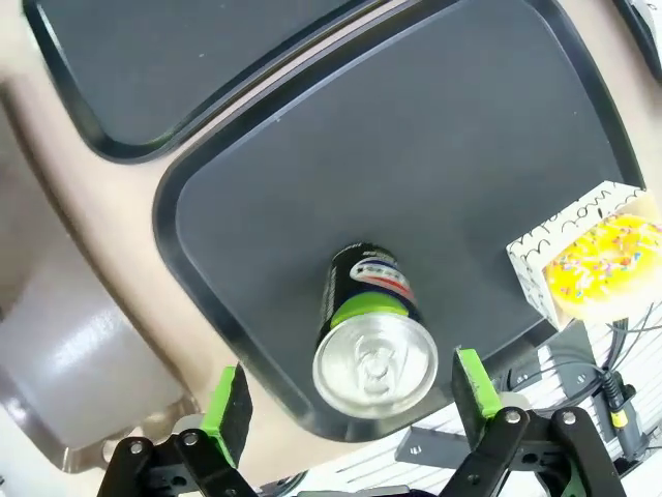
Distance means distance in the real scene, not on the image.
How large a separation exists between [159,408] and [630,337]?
2.043ft

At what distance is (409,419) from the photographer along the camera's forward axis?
0.28m

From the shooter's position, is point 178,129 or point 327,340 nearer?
point 327,340

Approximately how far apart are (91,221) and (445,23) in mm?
298

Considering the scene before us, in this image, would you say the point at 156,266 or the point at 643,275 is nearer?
the point at 643,275

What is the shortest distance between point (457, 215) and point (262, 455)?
270 mm

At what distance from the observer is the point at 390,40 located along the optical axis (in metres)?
0.21

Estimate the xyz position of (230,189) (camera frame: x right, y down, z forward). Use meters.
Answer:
(-0.068, -0.043, 0.244)

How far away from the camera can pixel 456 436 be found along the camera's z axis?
47.7cm

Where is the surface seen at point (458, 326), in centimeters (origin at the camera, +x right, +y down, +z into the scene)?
(9.6, 5.5, 26.8)

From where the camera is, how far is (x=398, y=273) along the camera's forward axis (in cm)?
19.9

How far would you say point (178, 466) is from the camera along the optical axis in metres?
0.09

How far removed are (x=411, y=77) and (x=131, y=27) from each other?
0.20 meters

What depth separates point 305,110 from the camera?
0.749 feet

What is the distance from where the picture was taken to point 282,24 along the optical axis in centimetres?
21.1

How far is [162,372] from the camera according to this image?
0.944ft

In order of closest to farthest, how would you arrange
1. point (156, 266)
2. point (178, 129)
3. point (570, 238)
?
point (570, 238)
point (178, 129)
point (156, 266)

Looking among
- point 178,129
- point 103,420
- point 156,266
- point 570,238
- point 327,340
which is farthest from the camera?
point 103,420

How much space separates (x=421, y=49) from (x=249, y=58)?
0.367 feet

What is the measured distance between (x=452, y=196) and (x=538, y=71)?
0.11 m

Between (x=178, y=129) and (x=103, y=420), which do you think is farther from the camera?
(x=103, y=420)

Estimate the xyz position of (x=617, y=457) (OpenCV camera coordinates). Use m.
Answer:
(0.572, 0.406, 0.507)

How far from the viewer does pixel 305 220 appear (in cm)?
24.9
